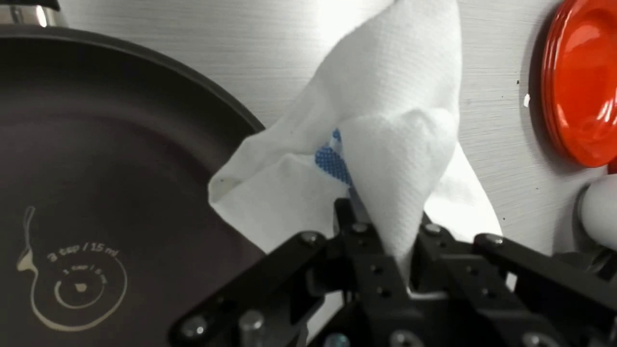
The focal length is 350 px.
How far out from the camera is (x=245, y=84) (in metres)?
0.296

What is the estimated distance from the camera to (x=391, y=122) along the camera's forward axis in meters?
0.132

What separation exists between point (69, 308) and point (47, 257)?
0.131 ft

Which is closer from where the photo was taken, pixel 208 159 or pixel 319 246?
pixel 319 246

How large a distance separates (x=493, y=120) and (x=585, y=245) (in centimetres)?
30.3

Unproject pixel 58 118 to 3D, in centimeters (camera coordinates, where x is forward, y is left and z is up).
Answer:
(23.4, 16.6, 3.7)

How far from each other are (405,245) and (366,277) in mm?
36

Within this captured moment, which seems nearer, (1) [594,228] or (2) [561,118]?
(2) [561,118]

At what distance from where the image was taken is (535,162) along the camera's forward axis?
0.487 meters

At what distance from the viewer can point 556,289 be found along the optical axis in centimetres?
10.2

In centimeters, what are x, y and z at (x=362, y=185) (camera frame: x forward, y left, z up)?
(13.7, -2.0, -0.4)

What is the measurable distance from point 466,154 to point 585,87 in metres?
0.246

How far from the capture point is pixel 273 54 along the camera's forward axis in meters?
0.305

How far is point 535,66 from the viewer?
468 millimetres

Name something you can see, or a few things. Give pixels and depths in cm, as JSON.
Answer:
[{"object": "held towel", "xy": [385, 140], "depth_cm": 13.0}]

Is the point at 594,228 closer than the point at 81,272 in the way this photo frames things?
No

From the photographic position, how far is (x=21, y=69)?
207mm

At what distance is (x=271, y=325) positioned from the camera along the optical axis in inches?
3.60
